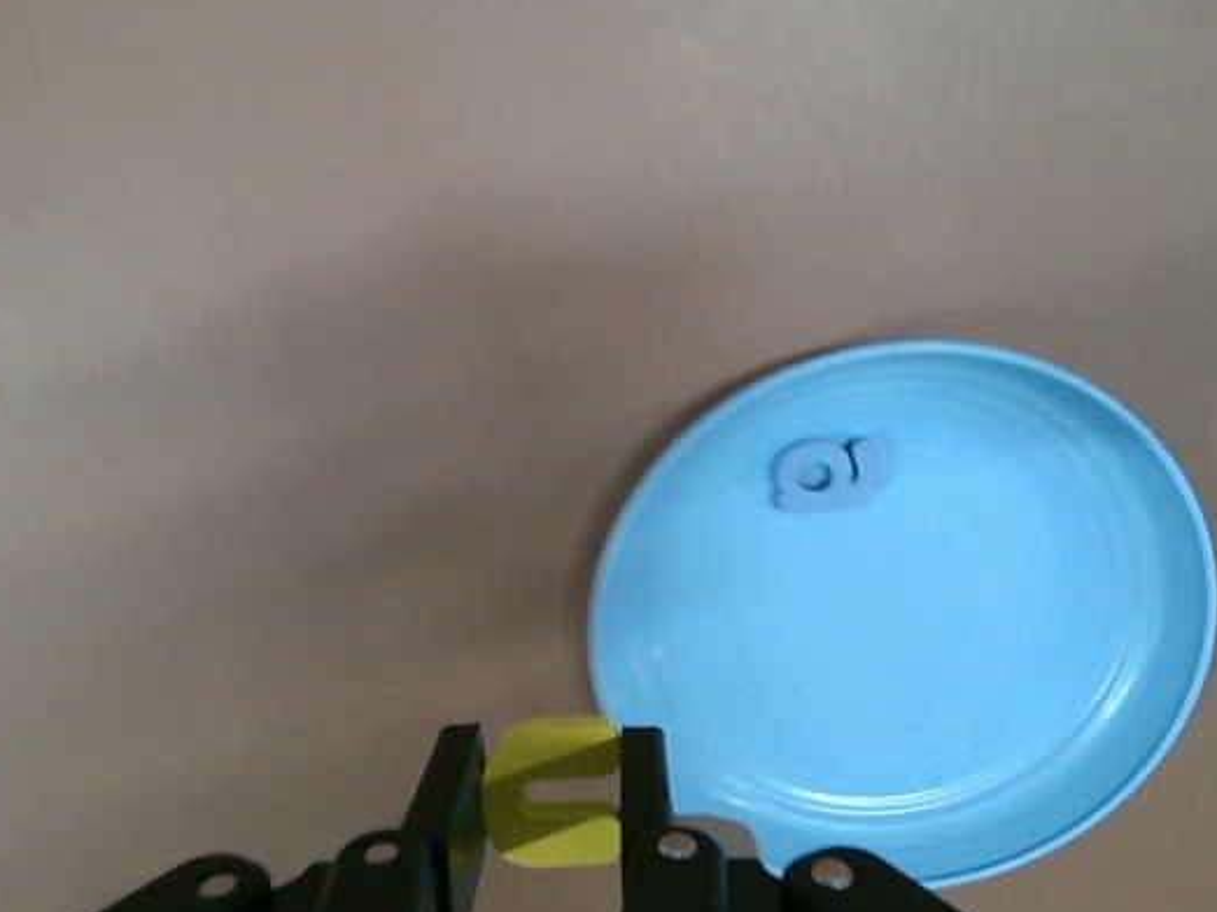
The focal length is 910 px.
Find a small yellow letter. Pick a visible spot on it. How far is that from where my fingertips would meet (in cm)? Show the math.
Where the fingertips would meet: at (551, 770), depth: about 16.4 cm
Small yellow letter: at (556, 796), depth: about 15.7 cm
Forward = object depth - fingertip depth = 15.7 - 16.4 = -0.7 cm
Right of the fingertips: about 0.1 cm
Down from the fingertips: about 0.2 cm
Total distance = sqrt(forward^2 + right^2 + down^2) = sqrt((-0.7)^2 + 0.1^2 + 0.2^2) = 0.7 cm
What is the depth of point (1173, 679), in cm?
29.4
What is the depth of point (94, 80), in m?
0.275
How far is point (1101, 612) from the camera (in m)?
0.304
